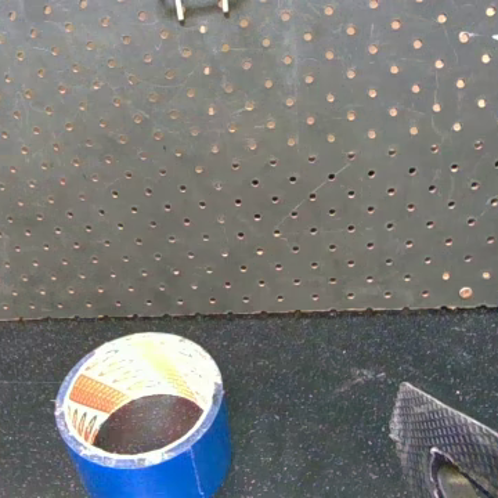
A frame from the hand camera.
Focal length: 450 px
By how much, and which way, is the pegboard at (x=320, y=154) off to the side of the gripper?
8 centimetres right
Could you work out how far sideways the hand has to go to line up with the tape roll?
3 centimetres left
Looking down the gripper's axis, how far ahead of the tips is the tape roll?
14 centimetres
